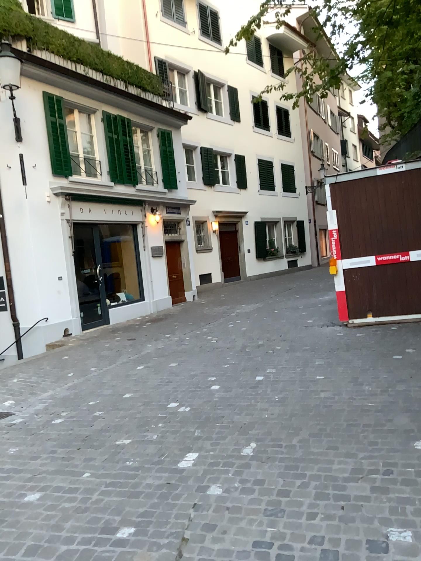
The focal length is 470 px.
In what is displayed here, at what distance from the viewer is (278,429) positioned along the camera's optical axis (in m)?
3.64

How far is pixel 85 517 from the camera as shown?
104 inches

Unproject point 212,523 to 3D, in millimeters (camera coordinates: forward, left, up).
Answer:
(2447, -17, -1307)

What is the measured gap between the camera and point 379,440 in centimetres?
322

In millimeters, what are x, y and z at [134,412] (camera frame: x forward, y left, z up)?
(4477, 726, -1320)

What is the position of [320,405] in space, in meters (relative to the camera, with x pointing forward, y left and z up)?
(4.07, -0.96, -1.14)

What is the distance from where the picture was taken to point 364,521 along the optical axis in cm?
231

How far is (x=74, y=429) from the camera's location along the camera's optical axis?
4.16 metres

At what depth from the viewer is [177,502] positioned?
269 cm

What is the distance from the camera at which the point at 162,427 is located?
13.1 feet

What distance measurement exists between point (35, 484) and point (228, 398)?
1991 millimetres

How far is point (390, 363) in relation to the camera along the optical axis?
4.84 metres

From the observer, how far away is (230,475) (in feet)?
9.63

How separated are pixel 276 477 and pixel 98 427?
1916mm
